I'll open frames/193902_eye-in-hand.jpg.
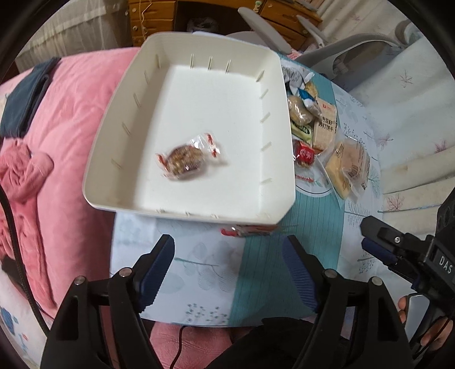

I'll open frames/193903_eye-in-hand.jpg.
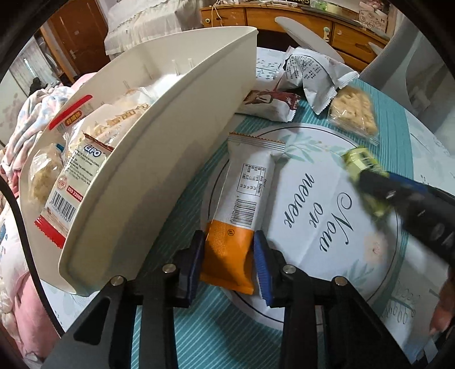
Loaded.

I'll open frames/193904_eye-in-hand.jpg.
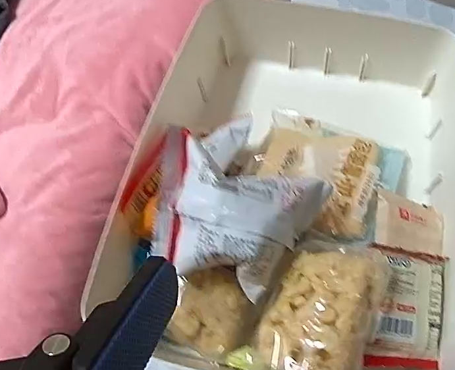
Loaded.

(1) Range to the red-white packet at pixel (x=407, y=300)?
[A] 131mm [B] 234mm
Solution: B
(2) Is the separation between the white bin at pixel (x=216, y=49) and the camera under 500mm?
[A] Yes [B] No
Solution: A
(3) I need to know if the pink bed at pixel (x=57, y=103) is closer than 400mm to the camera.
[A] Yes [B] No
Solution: B
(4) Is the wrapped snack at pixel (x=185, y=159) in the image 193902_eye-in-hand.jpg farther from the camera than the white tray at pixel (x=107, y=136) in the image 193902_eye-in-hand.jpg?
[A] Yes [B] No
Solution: A
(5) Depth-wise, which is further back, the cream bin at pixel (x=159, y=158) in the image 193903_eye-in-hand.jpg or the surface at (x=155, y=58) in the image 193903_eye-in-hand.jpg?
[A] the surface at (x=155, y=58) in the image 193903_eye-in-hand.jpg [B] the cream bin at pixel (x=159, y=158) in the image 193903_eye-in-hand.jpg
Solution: A
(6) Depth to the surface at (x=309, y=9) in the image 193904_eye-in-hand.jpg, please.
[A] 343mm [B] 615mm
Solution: A
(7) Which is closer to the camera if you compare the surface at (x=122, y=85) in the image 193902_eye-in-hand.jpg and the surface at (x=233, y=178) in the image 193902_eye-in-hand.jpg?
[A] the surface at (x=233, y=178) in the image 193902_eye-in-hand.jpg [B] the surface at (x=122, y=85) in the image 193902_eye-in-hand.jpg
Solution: B
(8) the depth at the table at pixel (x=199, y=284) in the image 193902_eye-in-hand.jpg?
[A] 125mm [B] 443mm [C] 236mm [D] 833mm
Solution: C
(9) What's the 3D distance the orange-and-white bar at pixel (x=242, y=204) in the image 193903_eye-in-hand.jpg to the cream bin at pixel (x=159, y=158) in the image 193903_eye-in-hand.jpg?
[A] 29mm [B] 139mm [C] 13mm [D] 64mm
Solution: D
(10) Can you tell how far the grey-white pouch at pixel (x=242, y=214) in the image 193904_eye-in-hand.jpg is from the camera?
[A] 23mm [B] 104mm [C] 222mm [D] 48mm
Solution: C
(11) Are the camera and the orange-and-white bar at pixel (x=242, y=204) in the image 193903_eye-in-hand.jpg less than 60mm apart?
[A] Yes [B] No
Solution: B
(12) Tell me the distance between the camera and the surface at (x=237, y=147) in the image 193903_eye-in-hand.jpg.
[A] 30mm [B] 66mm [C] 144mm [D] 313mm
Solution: C
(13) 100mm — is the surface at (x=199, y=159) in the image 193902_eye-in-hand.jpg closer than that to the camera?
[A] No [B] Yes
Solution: A
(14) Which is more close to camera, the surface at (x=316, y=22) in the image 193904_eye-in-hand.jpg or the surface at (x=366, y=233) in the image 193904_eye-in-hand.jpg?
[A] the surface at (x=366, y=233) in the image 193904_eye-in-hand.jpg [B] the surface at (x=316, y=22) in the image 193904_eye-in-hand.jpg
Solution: A
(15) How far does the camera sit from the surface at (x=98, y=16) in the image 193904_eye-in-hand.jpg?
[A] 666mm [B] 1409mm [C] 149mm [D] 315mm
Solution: A
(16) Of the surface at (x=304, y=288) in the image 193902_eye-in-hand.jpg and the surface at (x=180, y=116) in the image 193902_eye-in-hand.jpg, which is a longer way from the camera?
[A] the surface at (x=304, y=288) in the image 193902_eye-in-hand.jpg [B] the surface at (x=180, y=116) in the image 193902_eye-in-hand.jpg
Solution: B
